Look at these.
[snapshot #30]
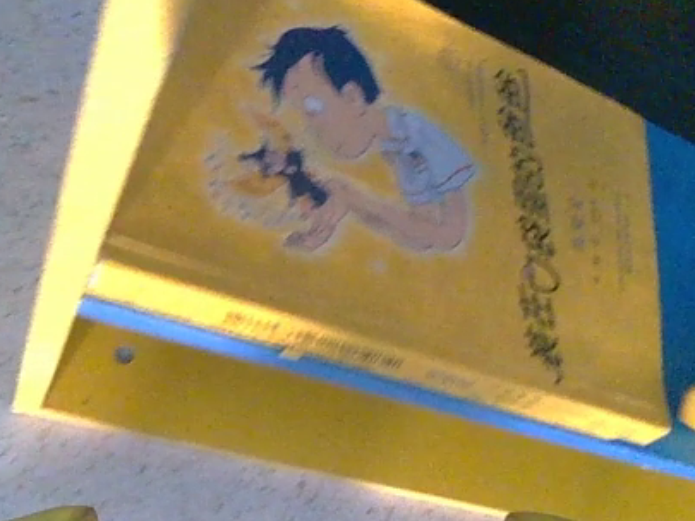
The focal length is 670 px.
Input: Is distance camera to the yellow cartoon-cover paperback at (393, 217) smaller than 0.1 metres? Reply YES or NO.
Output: NO
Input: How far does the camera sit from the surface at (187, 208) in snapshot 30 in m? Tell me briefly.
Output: I'd say 0.192 metres.
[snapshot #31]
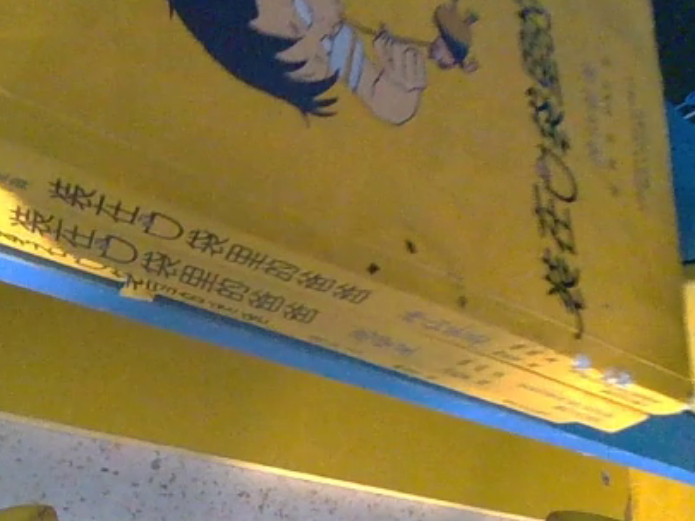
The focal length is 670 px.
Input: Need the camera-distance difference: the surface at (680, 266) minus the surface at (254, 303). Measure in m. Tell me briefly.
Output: 0.065 metres more distance.
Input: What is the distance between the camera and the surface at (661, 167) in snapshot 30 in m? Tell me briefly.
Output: Looks like 0.326 metres.
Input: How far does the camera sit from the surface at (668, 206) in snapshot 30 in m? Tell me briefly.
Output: It's roughly 0.315 metres from the lens.
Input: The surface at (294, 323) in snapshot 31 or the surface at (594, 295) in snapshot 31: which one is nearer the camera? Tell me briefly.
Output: Looks like the surface at (294, 323) in snapshot 31.
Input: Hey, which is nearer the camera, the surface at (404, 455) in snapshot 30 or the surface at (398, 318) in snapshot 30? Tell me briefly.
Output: the surface at (398, 318) in snapshot 30
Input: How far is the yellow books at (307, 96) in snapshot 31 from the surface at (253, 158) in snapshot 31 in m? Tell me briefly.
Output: Roughly 0.020 metres.
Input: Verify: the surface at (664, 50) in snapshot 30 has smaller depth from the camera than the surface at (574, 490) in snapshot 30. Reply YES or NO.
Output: NO
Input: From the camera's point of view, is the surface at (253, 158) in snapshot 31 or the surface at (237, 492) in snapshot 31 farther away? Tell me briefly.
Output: The surface at (237, 492) in snapshot 31 is farther.
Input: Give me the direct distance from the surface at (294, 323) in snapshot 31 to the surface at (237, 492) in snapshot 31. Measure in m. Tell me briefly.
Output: It's about 0.174 metres.
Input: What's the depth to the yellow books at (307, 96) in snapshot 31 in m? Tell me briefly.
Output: Maybe 0.127 metres.
